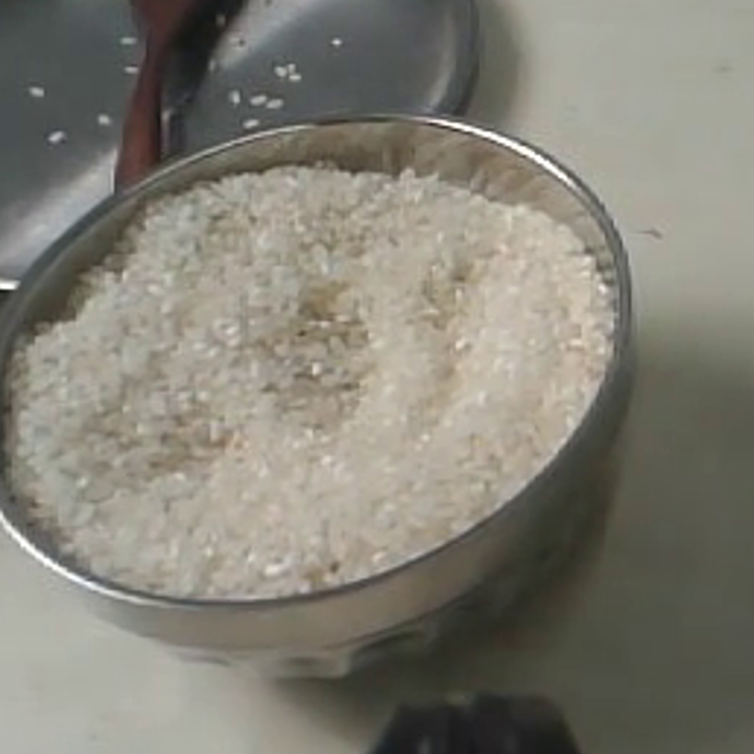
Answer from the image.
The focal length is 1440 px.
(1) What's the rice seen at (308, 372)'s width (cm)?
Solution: 12.4 cm
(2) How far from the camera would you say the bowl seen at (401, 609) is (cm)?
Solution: 25.8 cm
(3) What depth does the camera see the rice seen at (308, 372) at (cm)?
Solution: 31.4 cm
